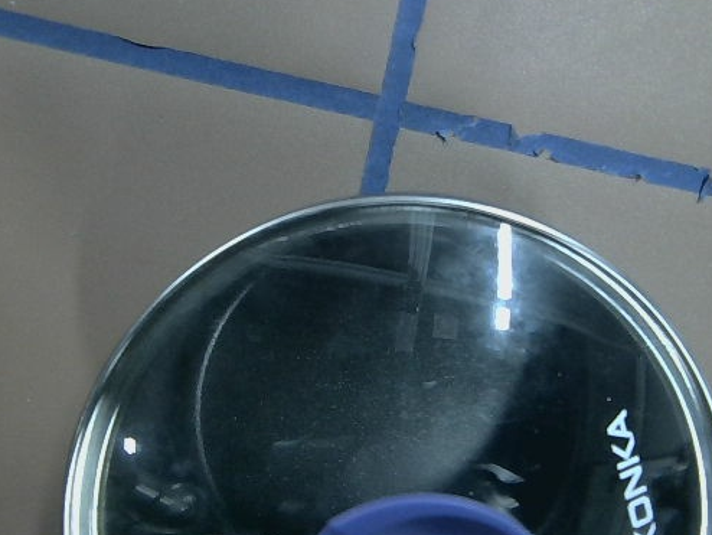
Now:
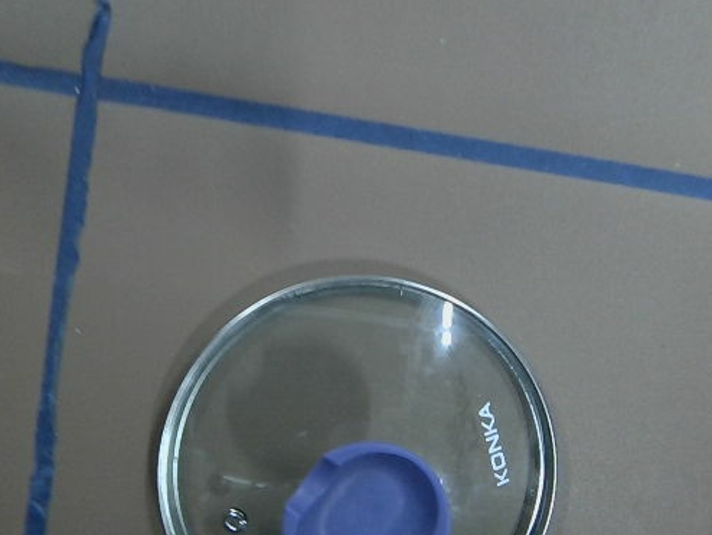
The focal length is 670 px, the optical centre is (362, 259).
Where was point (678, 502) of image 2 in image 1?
[14, 410]
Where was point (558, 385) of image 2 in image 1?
out of view
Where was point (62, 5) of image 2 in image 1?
out of view
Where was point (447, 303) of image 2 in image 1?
out of view
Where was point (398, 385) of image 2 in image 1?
out of view
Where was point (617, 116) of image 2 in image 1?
out of view
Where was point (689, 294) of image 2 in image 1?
[29, 161]
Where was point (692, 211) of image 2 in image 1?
[32, 60]
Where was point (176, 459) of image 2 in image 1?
out of view
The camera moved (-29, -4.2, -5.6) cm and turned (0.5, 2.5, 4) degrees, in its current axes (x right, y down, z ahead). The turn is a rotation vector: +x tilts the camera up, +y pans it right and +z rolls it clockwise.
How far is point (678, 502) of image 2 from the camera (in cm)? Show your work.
In image 1: (14, 410)
Lens distortion: small
With the camera's turn undone = (14, 410) rotated by (-0.5, -2.5, -4) degrees = (-13, 445)
Shift in x = -13 − 678 = -691 px
Pixels from centre = -13 − 362 = -375 px
Depth = (focal length × move right − pixels from centre × move ahead) / shift = (670 × (-29) − (-375) × (-5.6)) / (-691) = (-19430 − 2100) / (-691) = -21530 / (-691) = 31.2 cm
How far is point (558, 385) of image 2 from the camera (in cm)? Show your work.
In image 1: out of view, so can't triangulate
Depth by eye ≈ 30.5 cm
